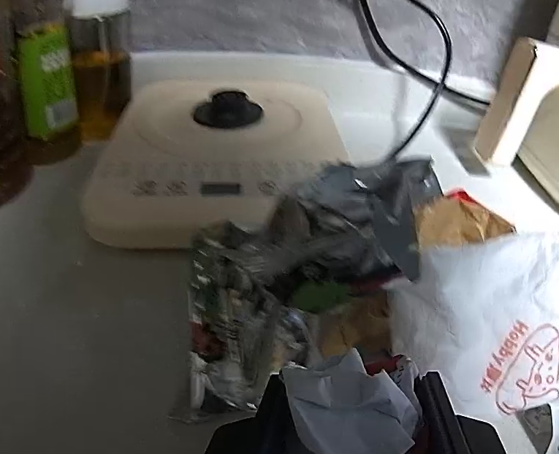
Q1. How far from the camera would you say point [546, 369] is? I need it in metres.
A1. 0.160 metres.

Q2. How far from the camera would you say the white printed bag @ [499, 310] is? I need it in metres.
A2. 0.168 metres.

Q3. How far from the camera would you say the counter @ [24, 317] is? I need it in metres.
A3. 0.210 metres.

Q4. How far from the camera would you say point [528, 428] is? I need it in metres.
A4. 0.173 metres.

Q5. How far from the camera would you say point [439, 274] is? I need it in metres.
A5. 0.157 metres.

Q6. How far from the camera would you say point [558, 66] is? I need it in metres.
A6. 0.284 metres.

